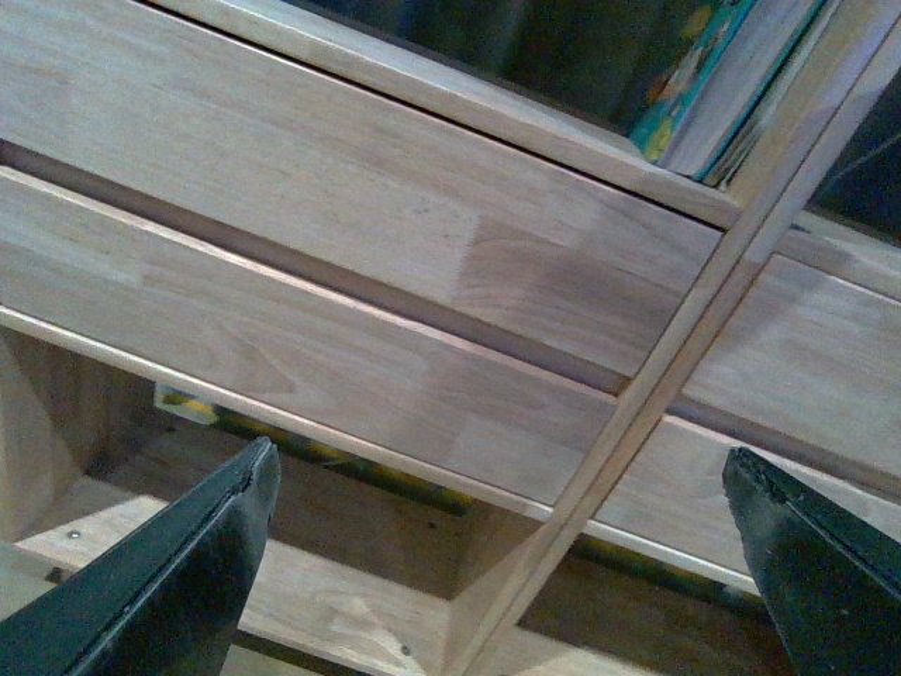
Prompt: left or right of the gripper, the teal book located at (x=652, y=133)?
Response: Right.

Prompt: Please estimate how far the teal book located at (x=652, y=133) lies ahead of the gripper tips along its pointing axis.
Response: ~39.0 cm.

